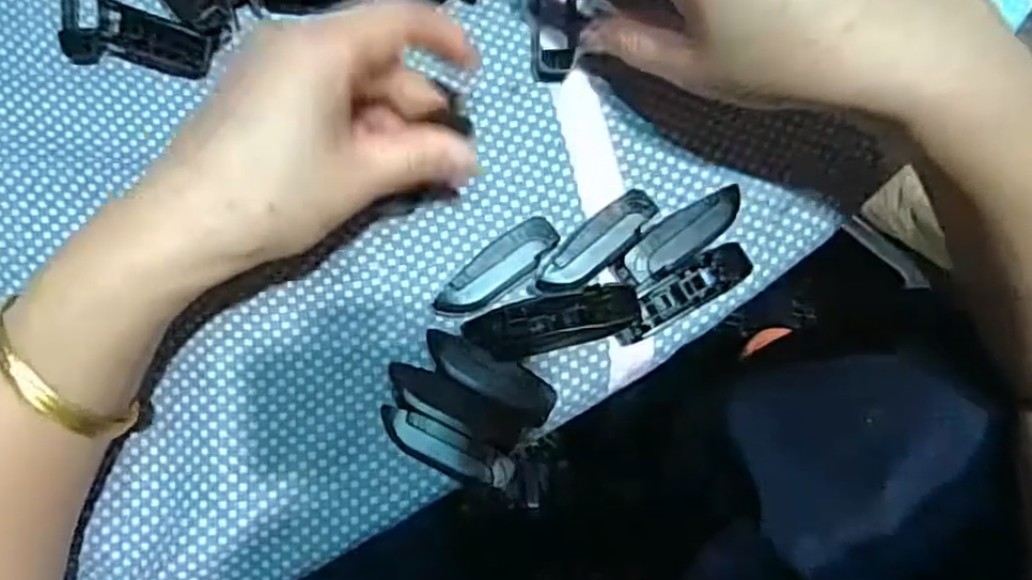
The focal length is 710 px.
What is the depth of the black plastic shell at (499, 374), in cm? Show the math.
Edge pixels: (427, 334), (551, 413)
Real size ≈ 5.7 cm
Apparent size = sqrt((551 - 427)^2 + (413 - 334)^2) = 147 px
Depth = focal length * real size / apparent size = 710 * 5.7 / 147 = 27.5 cm
